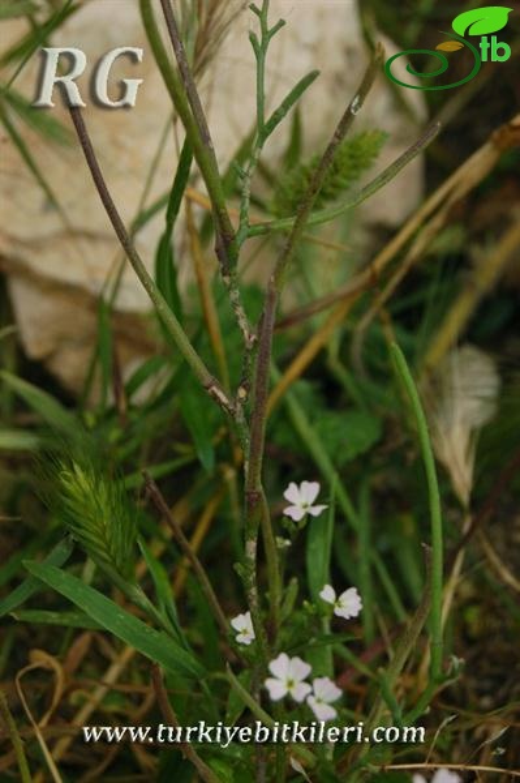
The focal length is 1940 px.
Input: Please compute the straight-line distance between the narrow green leaf seen at (119, 621) and the plant branch seen at (433, 513).
Output: It comes to 10.2 cm.
Input: Please work out how wide the narrow green leaf seen at (119, 621) is.
Output: Maybe 0.8 cm.
Input: Let's figure out how wide the plant branch seen at (433, 513) is.
Output: It's about 0.3 cm across.
Input: What width must the gripper clear to close on the bristly grass spikelet seen at (97, 514)?
Output: About 2.0 cm.
Input: What's the span of the plant branch seen at (433, 513) along its longest direction?
Output: I make the plant branch seen at (433, 513) about 10.2 cm.
